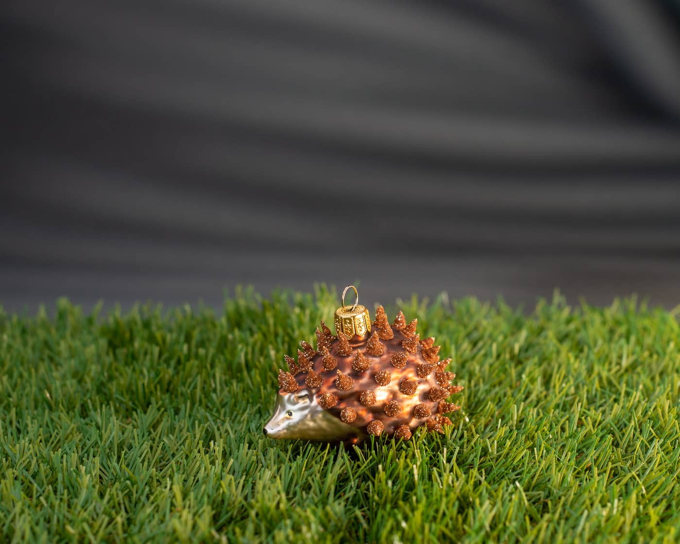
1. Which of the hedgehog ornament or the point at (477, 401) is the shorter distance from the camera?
The hedgehog ornament
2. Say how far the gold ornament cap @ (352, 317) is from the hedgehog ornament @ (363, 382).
About 2.9 cm
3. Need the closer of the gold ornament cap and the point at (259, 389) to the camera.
The gold ornament cap
